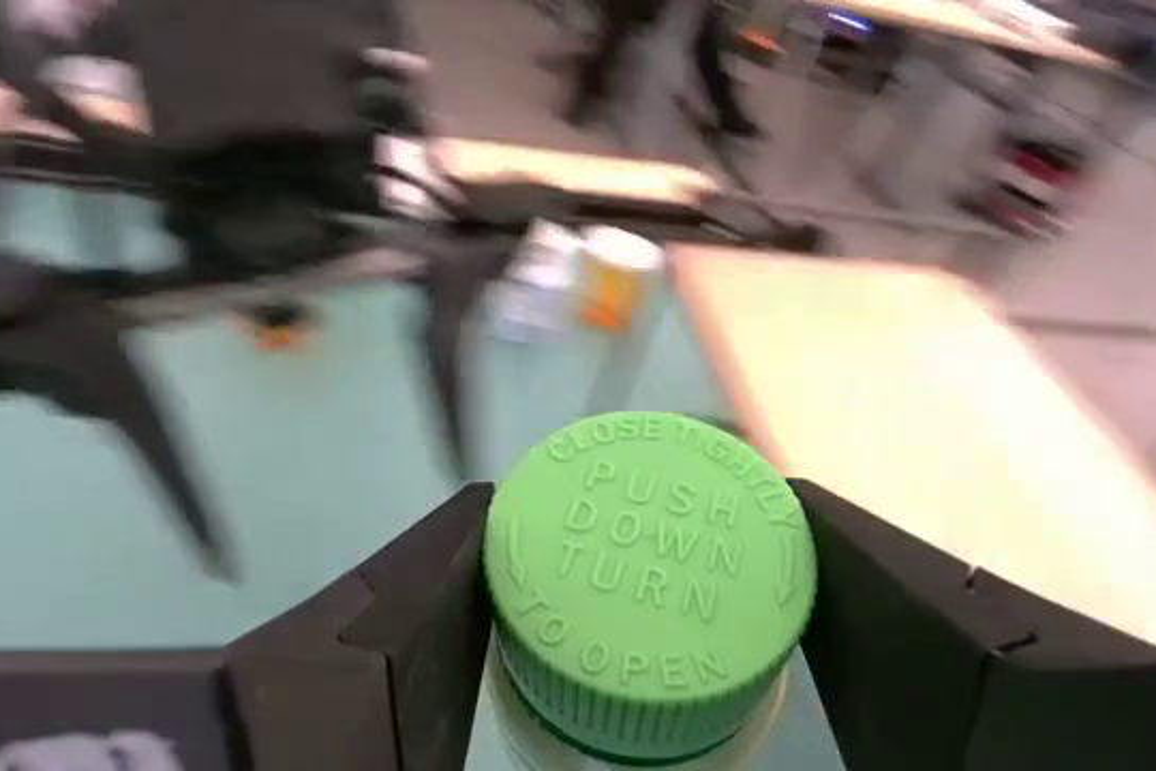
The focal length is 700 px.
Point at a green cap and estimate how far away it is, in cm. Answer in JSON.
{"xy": [651, 549], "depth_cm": 8.4}
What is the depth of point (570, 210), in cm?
64.3
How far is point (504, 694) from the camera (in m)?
0.096
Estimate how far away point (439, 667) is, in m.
0.074
